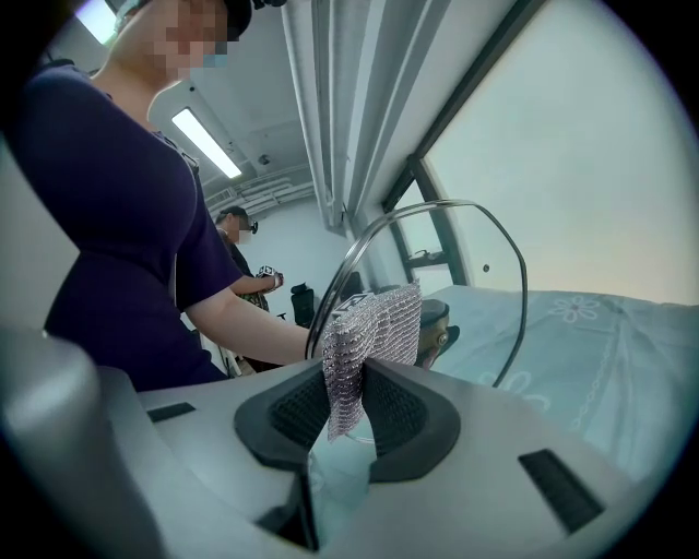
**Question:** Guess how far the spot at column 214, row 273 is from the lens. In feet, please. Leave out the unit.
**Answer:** 0.7

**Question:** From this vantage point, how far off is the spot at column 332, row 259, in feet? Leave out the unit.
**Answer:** 10.3

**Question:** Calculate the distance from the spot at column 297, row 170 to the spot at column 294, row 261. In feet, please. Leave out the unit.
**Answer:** 5.6

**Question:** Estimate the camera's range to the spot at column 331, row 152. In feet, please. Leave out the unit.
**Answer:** 4.0

